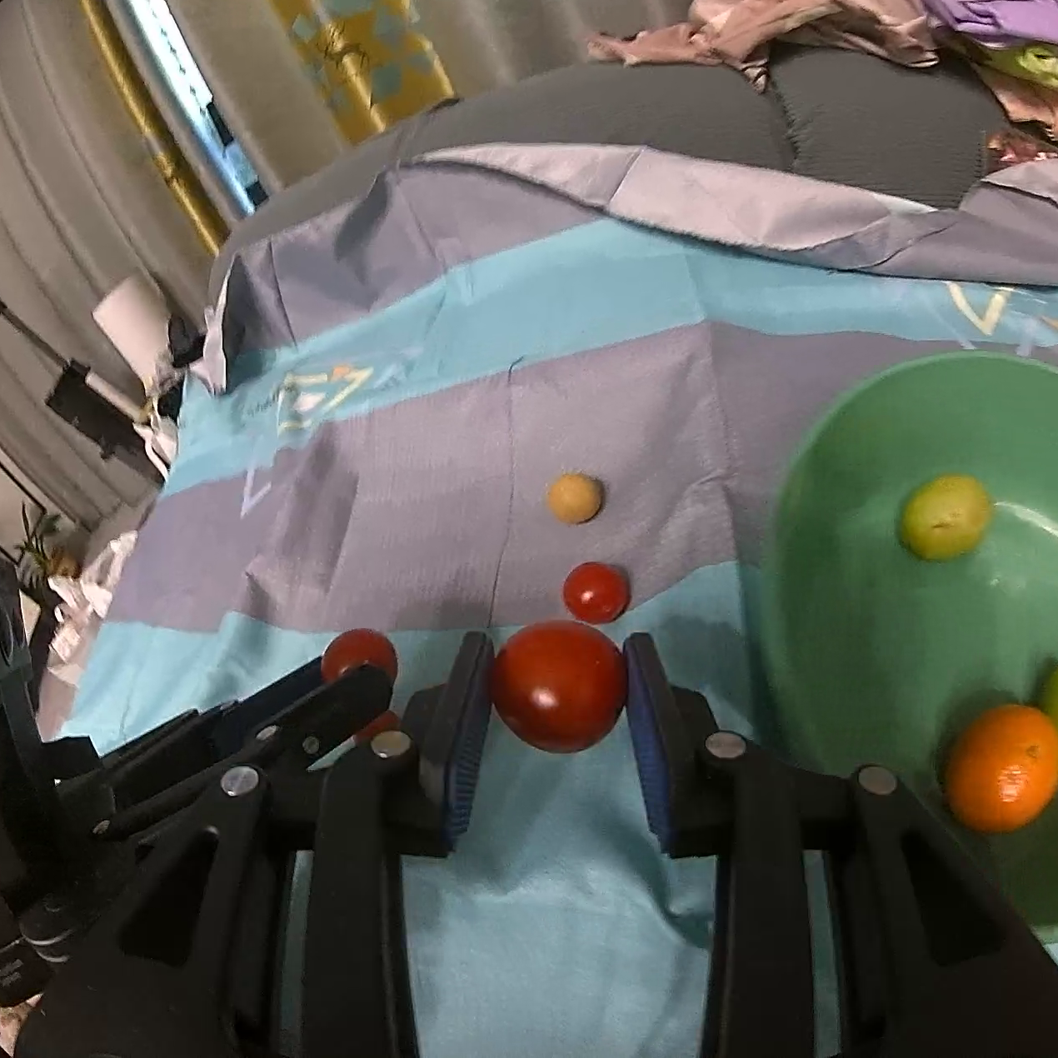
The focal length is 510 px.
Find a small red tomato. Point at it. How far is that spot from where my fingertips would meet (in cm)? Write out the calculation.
Where the fingertips would meet: pixel (567, 660), depth ≈ 12.9 cm
Small red tomato: pixel (596, 592), depth ≈ 21.1 cm
Ahead = object depth - fingertip depth = 21.1 - 12.9 = 8.2 cm
Right of the fingertips ≈ 1.3 cm
Down from the fingertips ≈ -0.6 cm
Total distance = √(ahead² + right² + down²) = √(8.2² + 1.3² + (-0.6)²) = 8.3 cm
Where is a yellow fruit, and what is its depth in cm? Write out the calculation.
Pixel: (574, 498)
Edge pixels: (546, 499), (604, 499)
Apparent size = 604 - 546 = 58 px
True size ≈ 2.9 cm
Depth = focal length · true size / apparent size = 510 · 2.9 / 58 = 25.5 cm
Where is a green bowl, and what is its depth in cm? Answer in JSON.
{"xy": [828, 609], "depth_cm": 18.0}
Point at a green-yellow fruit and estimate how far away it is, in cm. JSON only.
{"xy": [945, 515], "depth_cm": 16.4}
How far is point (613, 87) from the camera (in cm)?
37.7
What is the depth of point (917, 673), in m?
0.156
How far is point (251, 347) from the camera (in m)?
0.568
